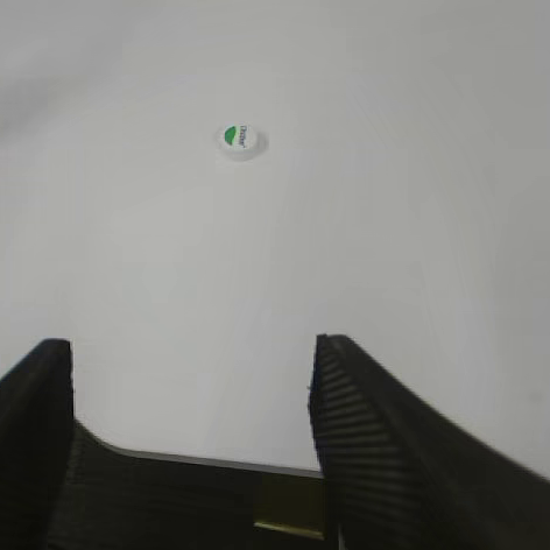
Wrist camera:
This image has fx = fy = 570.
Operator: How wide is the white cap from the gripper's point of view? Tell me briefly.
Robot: I'd estimate 3.1 centimeters.
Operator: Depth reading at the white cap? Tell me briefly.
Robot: The depth is 45.3 centimeters.
